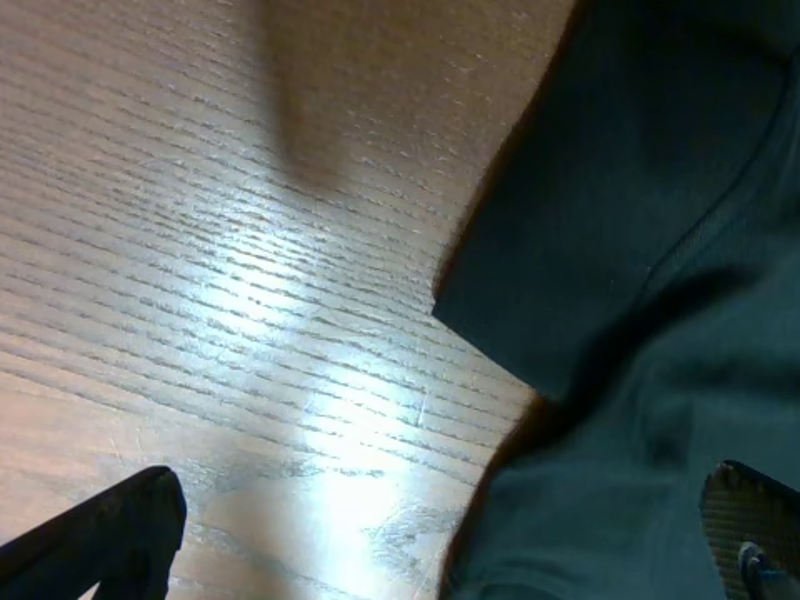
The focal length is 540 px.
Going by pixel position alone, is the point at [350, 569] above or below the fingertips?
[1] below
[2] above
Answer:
[1]
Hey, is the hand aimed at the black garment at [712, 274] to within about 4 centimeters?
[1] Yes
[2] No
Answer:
[2]
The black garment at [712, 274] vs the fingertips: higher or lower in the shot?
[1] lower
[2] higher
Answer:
[2]
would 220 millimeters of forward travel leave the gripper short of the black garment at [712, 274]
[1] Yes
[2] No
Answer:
[2]
